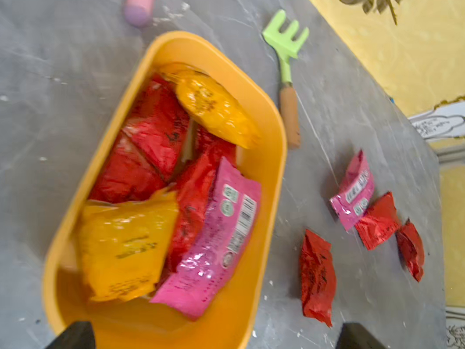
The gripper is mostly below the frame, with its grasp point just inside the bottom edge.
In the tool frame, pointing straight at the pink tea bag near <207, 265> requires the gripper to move down.
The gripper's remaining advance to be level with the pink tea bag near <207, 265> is 0.13 metres.
